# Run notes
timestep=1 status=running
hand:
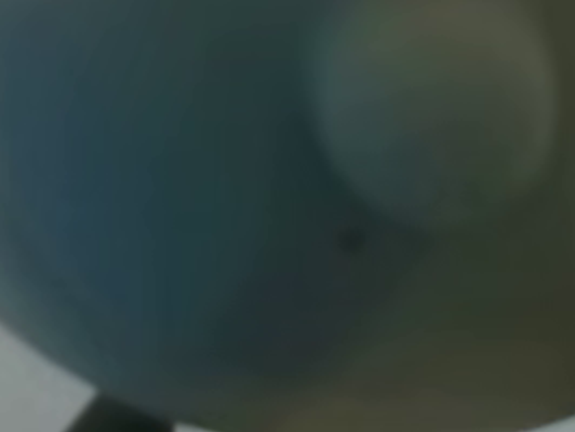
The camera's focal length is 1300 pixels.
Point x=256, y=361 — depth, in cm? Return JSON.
{"estimate_cm": 9.5}
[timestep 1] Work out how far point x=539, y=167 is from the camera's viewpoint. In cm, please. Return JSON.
{"estimate_cm": 8.8}
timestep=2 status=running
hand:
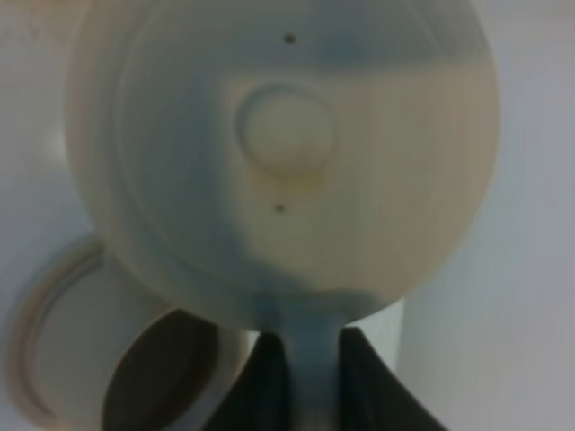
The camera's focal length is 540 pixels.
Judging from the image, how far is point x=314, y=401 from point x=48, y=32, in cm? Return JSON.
{"estimate_cm": 12.6}
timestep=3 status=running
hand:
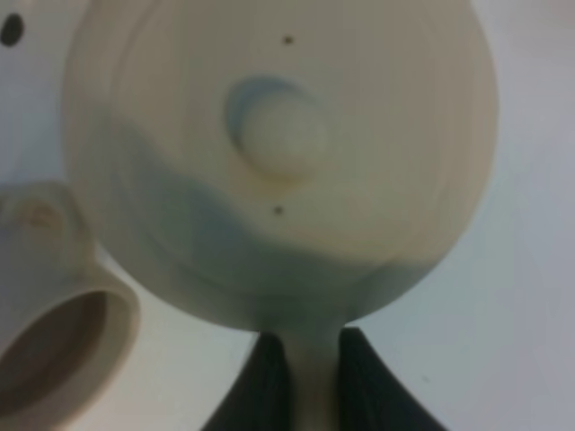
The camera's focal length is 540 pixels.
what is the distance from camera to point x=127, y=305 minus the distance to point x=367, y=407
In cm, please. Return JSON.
{"estimate_cm": 9.7}
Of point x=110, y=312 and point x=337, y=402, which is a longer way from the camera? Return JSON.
{"estimate": "point x=110, y=312"}
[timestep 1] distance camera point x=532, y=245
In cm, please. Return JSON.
{"estimate_cm": 9.1}
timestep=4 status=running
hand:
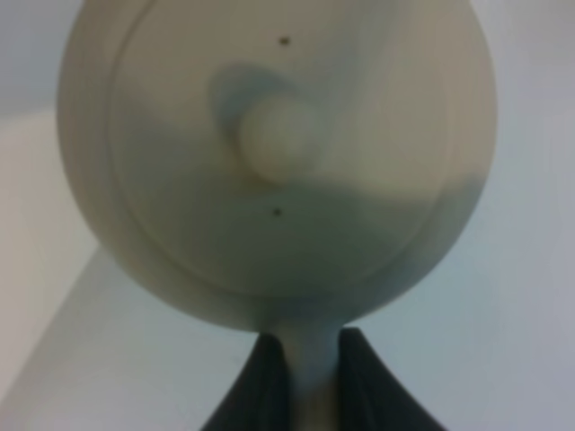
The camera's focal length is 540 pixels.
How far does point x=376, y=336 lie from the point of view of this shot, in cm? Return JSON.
{"estimate_cm": 22.4}
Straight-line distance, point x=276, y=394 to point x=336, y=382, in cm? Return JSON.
{"estimate_cm": 2.2}
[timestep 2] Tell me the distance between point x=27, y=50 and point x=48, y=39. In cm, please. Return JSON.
{"estimate_cm": 0.7}
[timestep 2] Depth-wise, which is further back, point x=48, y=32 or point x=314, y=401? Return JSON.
{"estimate": "point x=48, y=32"}
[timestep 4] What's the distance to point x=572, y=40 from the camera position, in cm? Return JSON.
{"estimate_cm": 19.2}
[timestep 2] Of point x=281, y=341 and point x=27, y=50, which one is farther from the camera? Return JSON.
{"estimate": "point x=27, y=50"}
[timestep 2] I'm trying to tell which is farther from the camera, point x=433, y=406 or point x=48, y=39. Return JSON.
{"estimate": "point x=433, y=406"}
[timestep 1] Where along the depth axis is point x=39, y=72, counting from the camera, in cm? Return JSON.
{"estimate_cm": 8.5}
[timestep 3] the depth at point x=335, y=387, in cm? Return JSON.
{"estimate_cm": 10.9}
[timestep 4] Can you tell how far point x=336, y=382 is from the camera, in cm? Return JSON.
{"estimate_cm": 10.8}
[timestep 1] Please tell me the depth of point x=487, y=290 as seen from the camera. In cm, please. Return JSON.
{"estimate_cm": 9.3}
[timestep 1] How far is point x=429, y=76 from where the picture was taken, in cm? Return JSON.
{"estimate_cm": 8.3}
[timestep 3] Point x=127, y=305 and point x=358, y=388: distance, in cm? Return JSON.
{"estimate_cm": 11.3}
